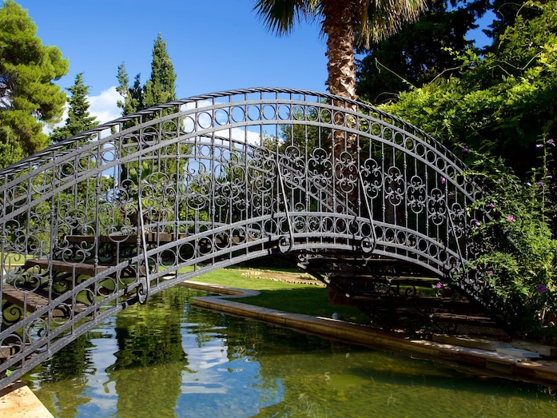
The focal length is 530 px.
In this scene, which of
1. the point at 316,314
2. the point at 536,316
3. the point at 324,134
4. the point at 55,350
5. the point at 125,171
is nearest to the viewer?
the point at 55,350

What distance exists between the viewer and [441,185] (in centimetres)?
933

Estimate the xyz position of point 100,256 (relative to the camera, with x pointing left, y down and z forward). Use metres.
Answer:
(2.31, 0.62, 6.73)

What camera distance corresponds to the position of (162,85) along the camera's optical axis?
34.0 meters

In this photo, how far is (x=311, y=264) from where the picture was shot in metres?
7.76

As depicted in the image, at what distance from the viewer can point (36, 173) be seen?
14.1 feet

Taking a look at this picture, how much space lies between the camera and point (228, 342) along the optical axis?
835 cm

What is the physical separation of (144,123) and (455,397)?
4.30m

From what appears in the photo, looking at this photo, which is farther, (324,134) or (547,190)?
(324,134)

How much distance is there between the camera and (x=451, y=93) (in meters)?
8.82

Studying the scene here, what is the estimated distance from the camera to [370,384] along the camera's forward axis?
6217 millimetres

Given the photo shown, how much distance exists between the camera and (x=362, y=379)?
21.1 ft

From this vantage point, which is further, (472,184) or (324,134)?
(324,134)

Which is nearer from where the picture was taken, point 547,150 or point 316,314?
point 547,150

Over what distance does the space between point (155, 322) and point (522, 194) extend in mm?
6652

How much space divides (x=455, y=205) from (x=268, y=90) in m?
3.62

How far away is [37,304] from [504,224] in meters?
6.01

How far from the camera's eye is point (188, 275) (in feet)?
16.2

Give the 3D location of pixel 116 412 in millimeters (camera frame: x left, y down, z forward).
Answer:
(1568, 1969, 5033)

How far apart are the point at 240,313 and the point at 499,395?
5748 mm

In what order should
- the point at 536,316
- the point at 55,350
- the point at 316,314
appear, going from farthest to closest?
the point at 316,314 → the point at 536,316 → the point at 55,350

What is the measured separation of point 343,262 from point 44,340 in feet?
14.3

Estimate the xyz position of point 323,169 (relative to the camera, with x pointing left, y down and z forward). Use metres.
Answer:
(-0.94, -0.84, 11.50)
